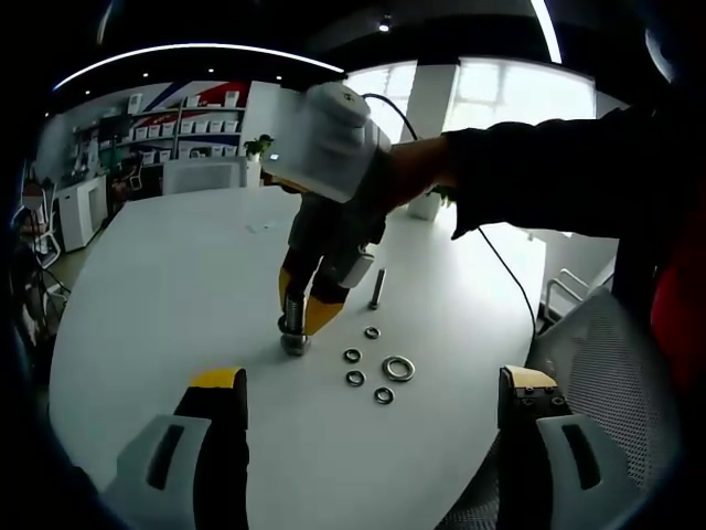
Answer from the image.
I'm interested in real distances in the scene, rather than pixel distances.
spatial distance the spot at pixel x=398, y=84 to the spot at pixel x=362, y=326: 3724 millimeters
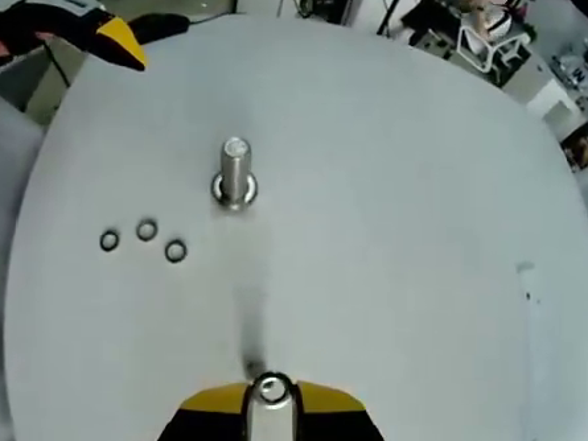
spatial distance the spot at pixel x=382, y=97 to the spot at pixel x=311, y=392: 353 millimeters
